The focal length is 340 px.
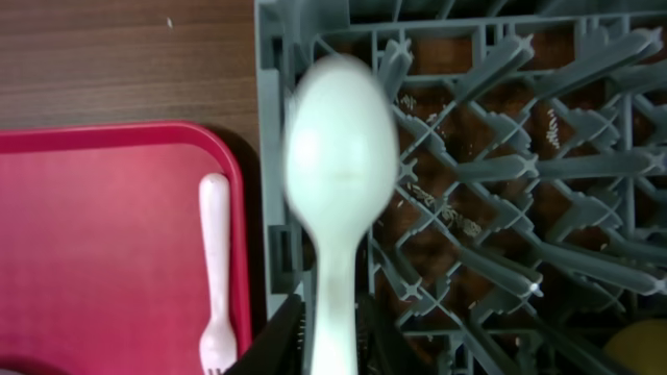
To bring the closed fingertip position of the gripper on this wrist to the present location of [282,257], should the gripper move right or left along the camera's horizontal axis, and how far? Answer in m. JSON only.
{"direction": "left", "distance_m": 0.021}

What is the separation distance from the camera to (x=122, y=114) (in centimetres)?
25.2

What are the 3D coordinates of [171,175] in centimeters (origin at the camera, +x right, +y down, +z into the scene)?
(-11.6, -0.8, 24.6)

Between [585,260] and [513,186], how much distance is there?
0.064 meters

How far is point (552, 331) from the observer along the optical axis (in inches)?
8.36

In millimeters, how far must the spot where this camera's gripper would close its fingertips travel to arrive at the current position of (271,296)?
56

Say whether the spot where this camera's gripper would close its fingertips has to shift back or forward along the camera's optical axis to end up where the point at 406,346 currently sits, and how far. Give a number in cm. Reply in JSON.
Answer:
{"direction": "back", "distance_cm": 3.0}

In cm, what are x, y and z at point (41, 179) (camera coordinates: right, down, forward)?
(-21.7, -0.5, 25.2)

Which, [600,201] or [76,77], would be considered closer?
[600,201]

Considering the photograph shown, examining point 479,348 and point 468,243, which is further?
point 468,243

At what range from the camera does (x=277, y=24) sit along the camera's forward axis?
0.150 m

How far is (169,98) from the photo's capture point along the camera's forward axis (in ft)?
0.819

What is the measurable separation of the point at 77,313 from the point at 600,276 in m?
0.339

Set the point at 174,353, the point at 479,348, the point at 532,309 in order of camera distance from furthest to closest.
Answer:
the point at 174,353 > the point at 532,309 > the point at 479,348

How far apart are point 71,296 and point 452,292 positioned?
27.9cm

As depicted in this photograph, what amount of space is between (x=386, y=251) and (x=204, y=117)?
0.527 ft

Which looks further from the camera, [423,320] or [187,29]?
[187,29]

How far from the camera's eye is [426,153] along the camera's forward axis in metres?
0.237

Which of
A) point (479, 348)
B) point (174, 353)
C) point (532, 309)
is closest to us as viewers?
point (479, 348)

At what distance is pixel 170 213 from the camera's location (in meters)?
0.246

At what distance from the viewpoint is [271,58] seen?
0.492 feet

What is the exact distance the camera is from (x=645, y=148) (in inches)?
8.22

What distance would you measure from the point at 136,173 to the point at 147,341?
12.4 centimetres

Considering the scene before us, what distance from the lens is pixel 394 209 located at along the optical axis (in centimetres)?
23.5

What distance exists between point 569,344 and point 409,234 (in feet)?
0.362

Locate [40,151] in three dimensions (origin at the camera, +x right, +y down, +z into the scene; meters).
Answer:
(-0.218, -0.026, 0.251)

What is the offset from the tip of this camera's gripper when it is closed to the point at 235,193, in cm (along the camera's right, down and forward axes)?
(-6.5, -3.0, 13.6)
